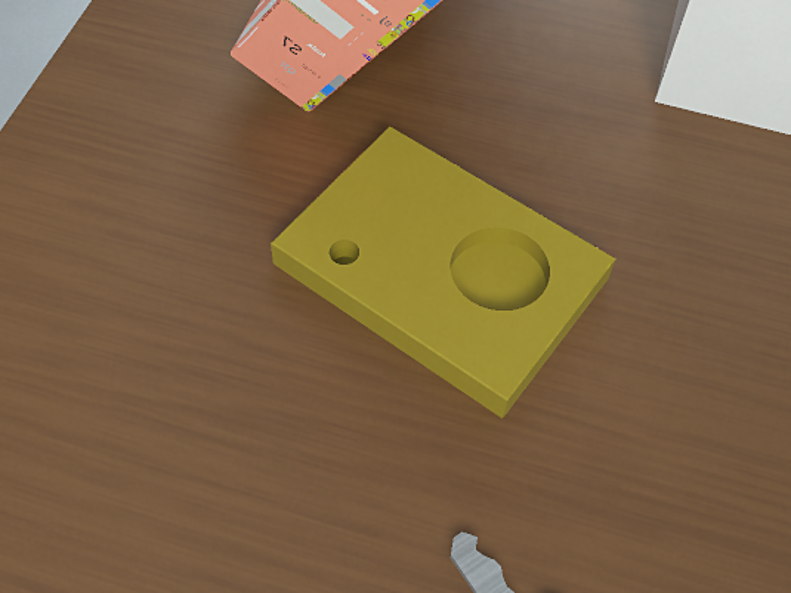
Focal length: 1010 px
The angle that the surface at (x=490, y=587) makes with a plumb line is 90°.
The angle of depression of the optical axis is 58°.
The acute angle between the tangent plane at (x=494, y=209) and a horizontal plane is 0°.
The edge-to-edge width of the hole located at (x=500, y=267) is 3 cm.
